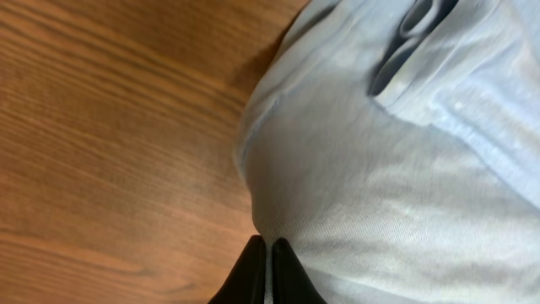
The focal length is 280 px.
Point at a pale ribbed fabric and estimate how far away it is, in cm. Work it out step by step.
Location: (409, 227)
Opposite edges: (235, 152), (478, 152)
Span in pixels = 478 − 235 = 243 px
Real span ≈ 15.2 cm
Distance = focal length × real span ÷ span in pixels = 280 × 15.2 ÷ 243 = 17.5 cm
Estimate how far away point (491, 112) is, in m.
0.158
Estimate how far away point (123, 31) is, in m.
0.148
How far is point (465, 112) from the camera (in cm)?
15.9
